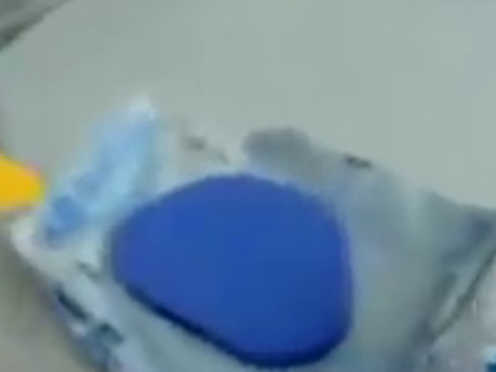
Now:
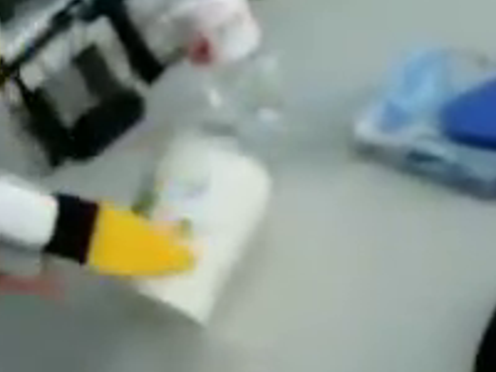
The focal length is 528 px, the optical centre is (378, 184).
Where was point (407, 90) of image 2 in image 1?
[97, 179]
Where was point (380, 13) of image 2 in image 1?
[161, 35]
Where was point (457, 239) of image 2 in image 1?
out of view
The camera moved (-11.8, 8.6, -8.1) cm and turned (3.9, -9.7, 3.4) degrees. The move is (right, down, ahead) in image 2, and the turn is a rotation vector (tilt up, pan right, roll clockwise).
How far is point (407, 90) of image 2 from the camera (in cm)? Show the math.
Match in image 1: (97, 179)
Lens distortion: too large to triangulate
Estimated depth: about 33.9 cm
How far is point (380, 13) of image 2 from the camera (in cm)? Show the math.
Match in image 1: (161, 35)
Lens distortion: too large to triangulate
Estimated depth: about 51.1 cm
